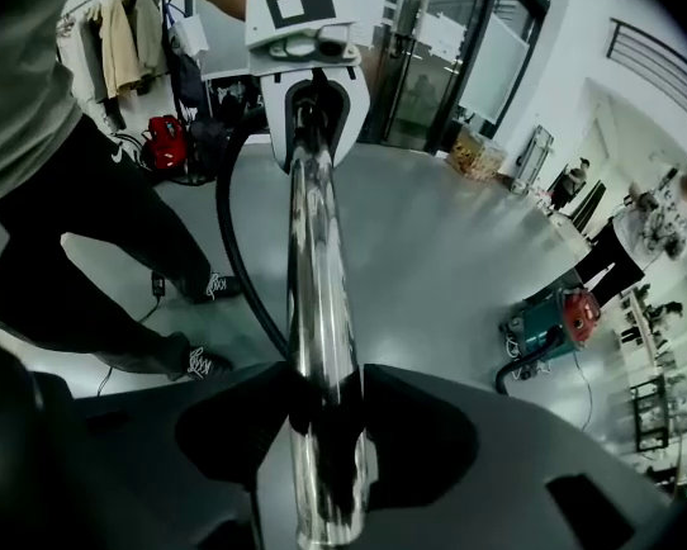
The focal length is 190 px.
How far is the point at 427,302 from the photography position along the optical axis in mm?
919

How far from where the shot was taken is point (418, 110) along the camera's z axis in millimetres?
1749

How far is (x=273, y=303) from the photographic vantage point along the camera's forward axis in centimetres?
77.9

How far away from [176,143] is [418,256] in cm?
183.6

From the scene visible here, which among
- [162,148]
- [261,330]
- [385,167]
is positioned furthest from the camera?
[385,167]

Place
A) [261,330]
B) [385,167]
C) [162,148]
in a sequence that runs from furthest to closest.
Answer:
[385,167], [162,148], [261,330]

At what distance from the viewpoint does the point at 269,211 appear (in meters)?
1.08

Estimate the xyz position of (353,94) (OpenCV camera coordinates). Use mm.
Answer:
(13, -166, 138)

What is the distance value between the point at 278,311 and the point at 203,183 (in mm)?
1218

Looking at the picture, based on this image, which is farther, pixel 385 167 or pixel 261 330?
pixel 385 167

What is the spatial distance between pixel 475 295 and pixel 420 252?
416 mm

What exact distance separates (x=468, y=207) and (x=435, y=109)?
1.31 meters

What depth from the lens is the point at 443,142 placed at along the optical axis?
2156 mm

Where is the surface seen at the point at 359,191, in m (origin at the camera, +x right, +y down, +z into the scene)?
(0.123, -0.606, 1.339)

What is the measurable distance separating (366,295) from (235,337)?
58.6cm

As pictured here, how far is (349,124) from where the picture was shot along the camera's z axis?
0.16m

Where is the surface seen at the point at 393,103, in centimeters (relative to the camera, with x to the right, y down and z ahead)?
(57.9, -182.1, 162.0)

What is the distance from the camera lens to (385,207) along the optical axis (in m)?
1.29

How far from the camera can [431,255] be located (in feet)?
3.65

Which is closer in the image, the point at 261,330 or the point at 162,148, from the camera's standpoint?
the point at 261,330

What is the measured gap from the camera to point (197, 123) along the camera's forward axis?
0.89 m

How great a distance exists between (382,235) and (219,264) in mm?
902

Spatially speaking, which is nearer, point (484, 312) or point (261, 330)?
point (261, 330)
